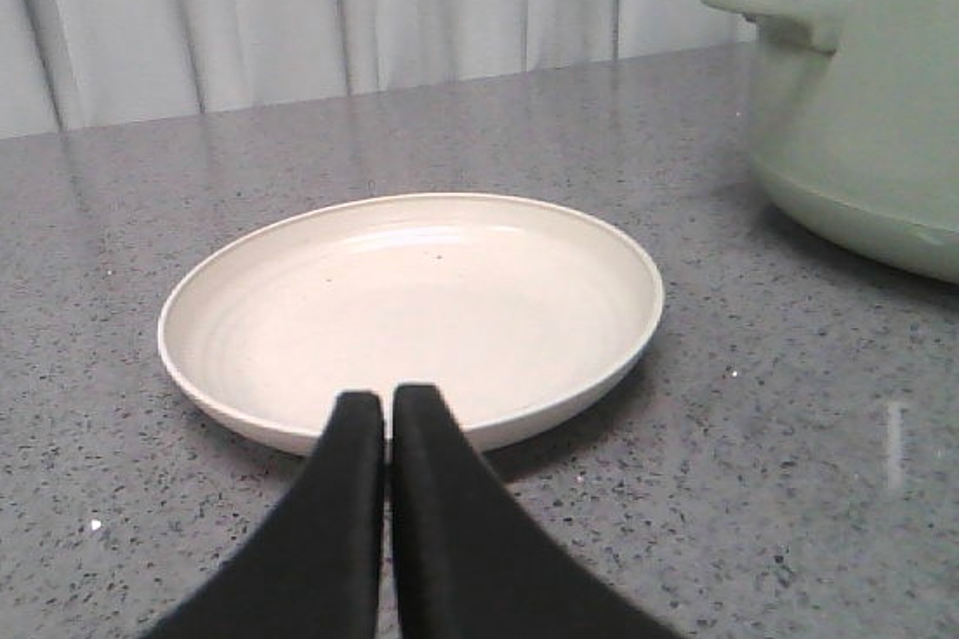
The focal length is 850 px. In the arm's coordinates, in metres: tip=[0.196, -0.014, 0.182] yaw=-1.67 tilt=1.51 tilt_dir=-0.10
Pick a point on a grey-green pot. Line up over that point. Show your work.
Grey-green pot: pixel (874, 111)
Where the gripper would land: below the image
Error right in the image ≈ 0.189 m
Error up in the image ≈ 0.214 m
Image right, in the arm's axes = (cos(yaw), sin(yaw)) = (cos(-1.67), sin(-1.67)) = (-0.099, -0.995)
Image up, in the arm's axes = (-sin(yaw), cos(yaw)) = (0.995, -0.099)
Move = error right · image right + error up · image up = 0.189 · (-0.099, -0.995) + 0.214 · (0.995, -0.099) = (0.194, -0.209) m
New position = tip + move = (0.196, -0.014) + (0.194, -0.209) = (0.390, -0.223) m
Length of the move = √(0.194² + (-0.209)²) = 0.285 m
Lined up already (within 0.02 m)? 0.285 ≥ 0.02, so no
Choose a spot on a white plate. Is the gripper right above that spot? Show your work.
White plate: pixel (410, 303)
Where the gripper would land: below the image
Error right in the image ≈ 0.008 m
Error up in the image ≈ 0.221 m
Image right, in the arm's axes = (cos(yaw), sin(yaw)) = (cos(-1.67), sin(-1.67)) = (-0.099, -0.995)
Image up, in the arm's axes = (-sin(yaw), cos(yaw)) = (0.995, -0.099)
Move = error right · image right + error up · image up = 0.008 · (-0.099, -0.995) + 0.221 · (0.995, -0.099) = (0.219, -0.030) m
New position = tip + move = (0.196, -0.014) + (0.219, -0.030) = (0.415, -0.044) m
Length of the move = √(0.219² + (-0.030)²) = 0.221 m
Lined up (within 0.02 m)? 0.221 ≥ 0.02, so no
